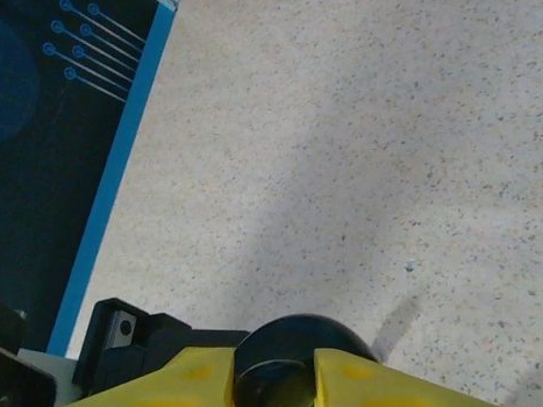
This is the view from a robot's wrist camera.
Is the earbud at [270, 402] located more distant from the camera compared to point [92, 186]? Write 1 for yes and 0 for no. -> 0
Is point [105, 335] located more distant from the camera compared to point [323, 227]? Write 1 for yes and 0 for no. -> 0
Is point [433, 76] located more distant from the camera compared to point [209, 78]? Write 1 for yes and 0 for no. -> 0
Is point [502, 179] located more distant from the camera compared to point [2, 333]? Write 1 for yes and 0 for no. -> 1
